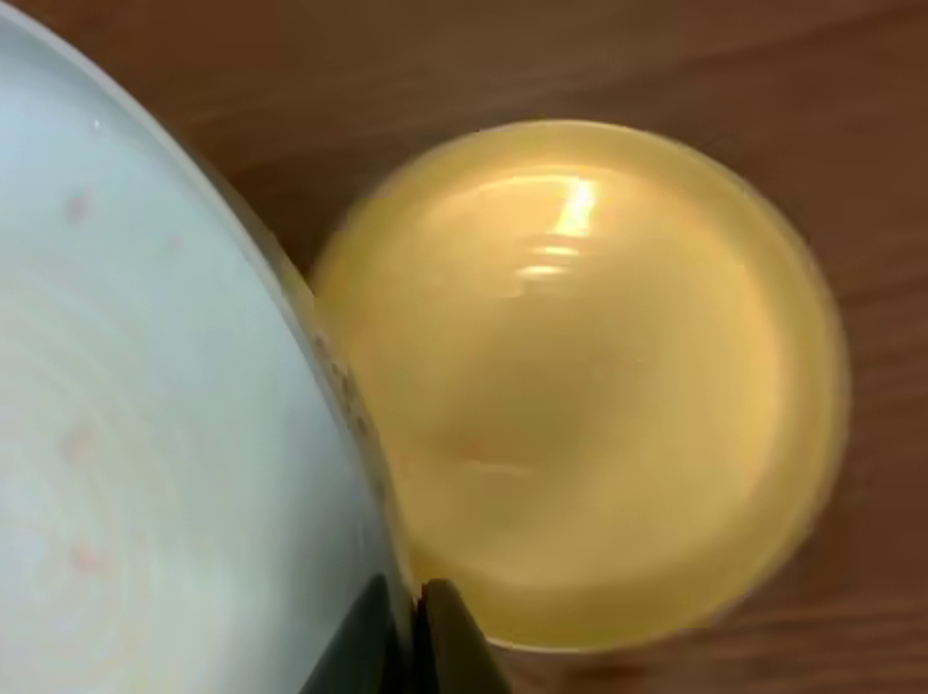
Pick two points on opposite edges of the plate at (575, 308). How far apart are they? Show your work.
Physical span ≈ 18.6 cm
Edge pixels: (516, 125), (679, 625)
Apparent span = √((679 − 516)² + (625 − 125)²) = 526 px
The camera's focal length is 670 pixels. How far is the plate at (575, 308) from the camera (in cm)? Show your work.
Depth = focal length × physical span ÷ apparent span = 670 × 18.6 ÷ 526 = 23.7 cm
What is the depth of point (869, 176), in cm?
23.4
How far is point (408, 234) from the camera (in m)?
0.244
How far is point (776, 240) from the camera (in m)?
0.216
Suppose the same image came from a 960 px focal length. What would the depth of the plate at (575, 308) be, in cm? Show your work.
Depth = focal length × physical span ÷ apparent span = 960 × 18.6 ÷ 526 = 33.9 cm
